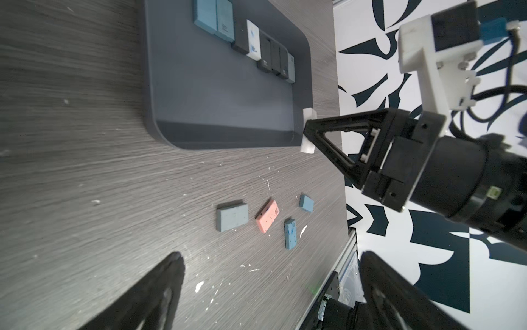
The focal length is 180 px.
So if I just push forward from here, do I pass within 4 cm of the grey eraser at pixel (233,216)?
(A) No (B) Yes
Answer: A
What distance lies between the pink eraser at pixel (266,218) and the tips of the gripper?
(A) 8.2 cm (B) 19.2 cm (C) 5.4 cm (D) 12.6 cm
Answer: B
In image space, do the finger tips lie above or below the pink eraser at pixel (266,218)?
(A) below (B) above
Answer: A
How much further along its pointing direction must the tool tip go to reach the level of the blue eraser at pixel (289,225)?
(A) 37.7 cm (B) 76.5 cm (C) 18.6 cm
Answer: C
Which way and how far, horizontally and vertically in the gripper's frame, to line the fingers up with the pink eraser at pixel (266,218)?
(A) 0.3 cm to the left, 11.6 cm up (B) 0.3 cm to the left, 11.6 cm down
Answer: B
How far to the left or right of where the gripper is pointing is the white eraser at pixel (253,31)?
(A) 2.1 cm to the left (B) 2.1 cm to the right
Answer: A
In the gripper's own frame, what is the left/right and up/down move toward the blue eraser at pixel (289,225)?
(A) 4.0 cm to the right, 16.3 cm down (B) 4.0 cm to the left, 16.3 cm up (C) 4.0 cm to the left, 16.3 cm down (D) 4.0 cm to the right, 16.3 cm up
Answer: A
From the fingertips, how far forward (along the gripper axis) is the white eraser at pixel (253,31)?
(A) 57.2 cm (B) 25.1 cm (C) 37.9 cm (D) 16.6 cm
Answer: B
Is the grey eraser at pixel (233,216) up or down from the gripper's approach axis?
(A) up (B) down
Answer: B
